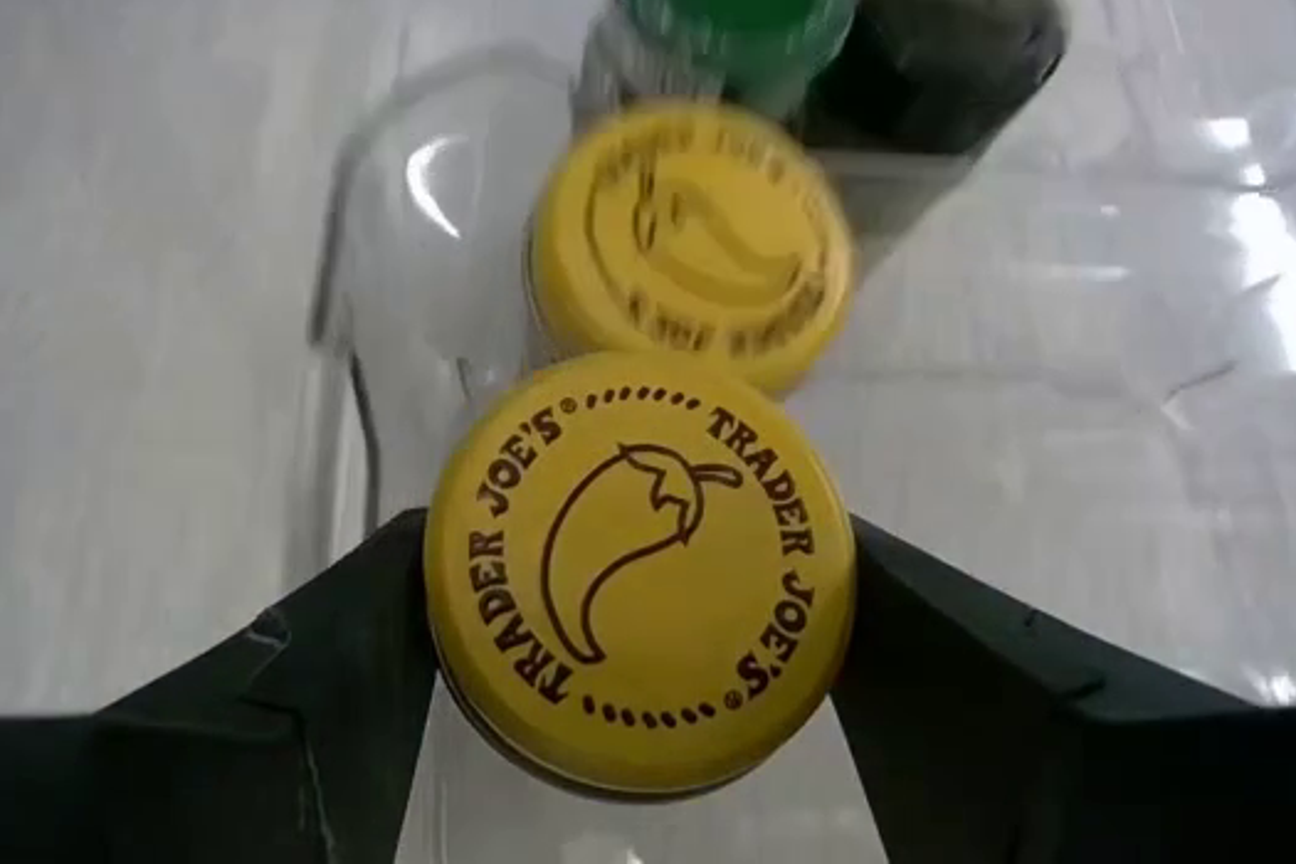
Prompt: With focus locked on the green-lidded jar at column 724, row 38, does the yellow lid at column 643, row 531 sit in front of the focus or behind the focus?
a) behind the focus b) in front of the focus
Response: b) in front of the focus

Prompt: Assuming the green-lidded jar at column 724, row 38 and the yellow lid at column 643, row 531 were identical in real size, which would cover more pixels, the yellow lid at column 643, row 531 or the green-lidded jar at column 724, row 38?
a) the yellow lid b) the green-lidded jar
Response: a) the yellow lid

